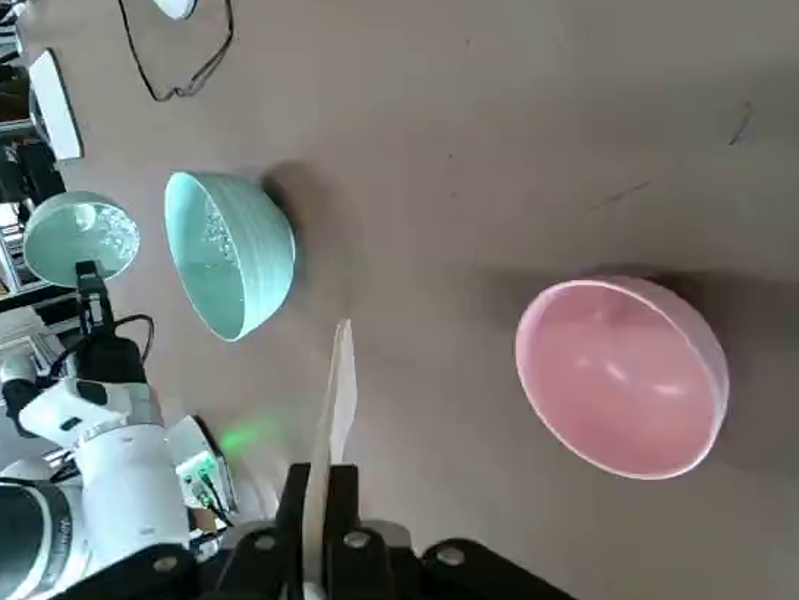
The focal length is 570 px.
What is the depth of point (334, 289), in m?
0.625
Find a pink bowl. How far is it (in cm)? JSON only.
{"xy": [623, 373], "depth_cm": 35.5}
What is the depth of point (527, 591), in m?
0.091
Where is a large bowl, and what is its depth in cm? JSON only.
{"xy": [79, 226], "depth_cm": 58.5}
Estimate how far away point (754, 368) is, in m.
0.305
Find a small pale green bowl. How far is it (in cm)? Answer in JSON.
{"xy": [208, 250], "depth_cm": 72.2}
